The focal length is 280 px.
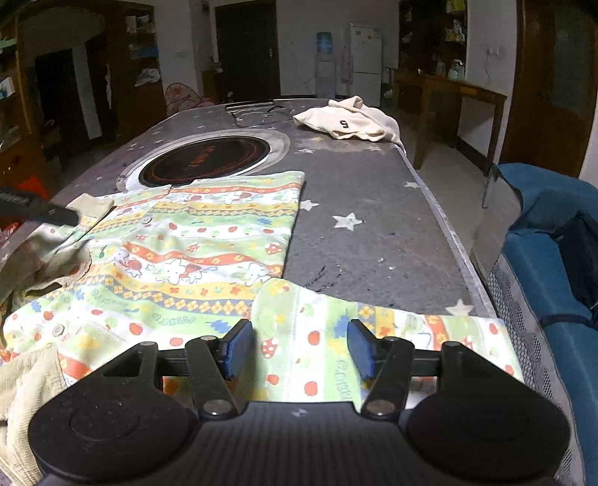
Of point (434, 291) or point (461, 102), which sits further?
point (461, 102)

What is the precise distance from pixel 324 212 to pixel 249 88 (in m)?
4.904

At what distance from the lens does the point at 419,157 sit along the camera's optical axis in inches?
79.26

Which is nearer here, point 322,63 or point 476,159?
point 476,159

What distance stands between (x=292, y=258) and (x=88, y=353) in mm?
176

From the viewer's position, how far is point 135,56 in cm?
251.4

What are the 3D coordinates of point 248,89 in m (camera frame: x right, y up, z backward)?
(-0.878, 2.939, -4.147)

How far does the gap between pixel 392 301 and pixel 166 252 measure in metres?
0.195

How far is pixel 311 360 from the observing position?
0.509 ft

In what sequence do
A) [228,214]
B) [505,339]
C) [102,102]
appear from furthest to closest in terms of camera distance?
[102,102] > [228,214] > [505,339]

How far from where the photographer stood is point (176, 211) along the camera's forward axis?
0.945ft

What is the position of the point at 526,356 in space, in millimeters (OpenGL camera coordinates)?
(723, -310, -616)

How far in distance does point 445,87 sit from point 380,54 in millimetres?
2628

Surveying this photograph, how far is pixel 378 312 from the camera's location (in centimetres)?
17.3

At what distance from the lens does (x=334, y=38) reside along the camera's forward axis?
11.416ft

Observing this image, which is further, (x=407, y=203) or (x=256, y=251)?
(x=407, y=203)

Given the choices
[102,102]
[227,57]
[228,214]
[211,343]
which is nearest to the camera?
[211,343]

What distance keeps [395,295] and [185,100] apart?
14.198 ft

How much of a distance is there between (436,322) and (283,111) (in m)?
0.709

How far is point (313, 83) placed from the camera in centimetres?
409.8

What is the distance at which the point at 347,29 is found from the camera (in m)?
3.224

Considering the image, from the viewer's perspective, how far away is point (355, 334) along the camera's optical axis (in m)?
0.123

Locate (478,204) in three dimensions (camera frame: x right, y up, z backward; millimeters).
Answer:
(1269, 382, -1643)
